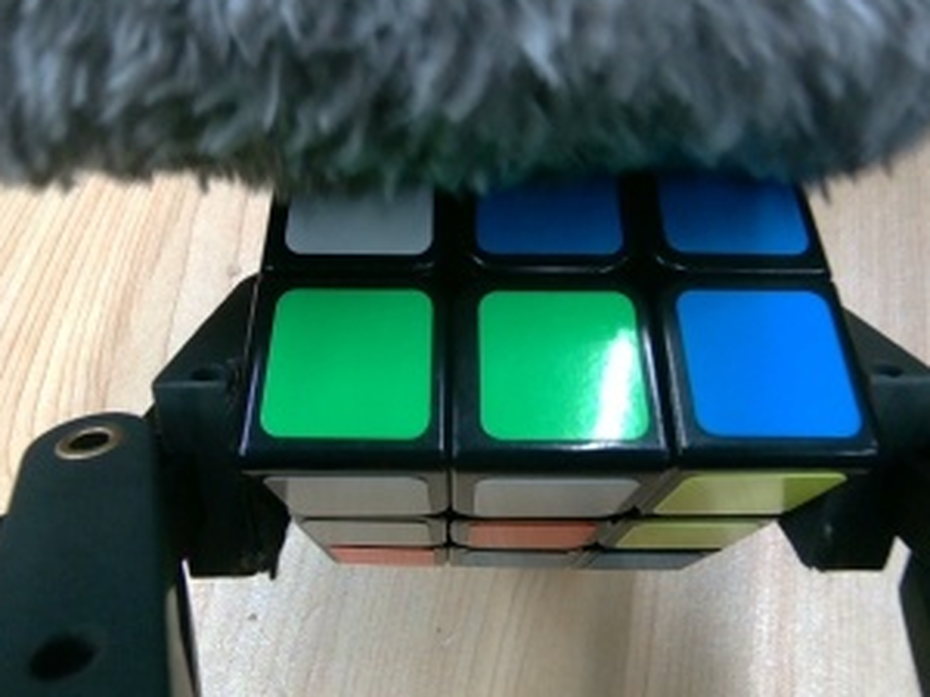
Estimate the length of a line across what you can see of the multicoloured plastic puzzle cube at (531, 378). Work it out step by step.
Physical size ≈ 6.2 cm
Edges: (254, 398), (854, 356)
Apparent size = √((854 - 254)² + (398 - 356)²) = 601 px
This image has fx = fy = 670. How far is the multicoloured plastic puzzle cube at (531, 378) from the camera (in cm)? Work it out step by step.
Distance from the camera = focal length × physical size / apparent size = 670 × 6.2 / 601 = 6.9 cm
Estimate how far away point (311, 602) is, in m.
0.150
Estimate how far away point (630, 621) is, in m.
0.140
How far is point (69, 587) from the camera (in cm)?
5.3
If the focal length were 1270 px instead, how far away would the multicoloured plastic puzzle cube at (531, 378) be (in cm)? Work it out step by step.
Distance from the camera = focal length × physical size / apparent size = 1270 × 6.2 / 601 = 13.1 cm
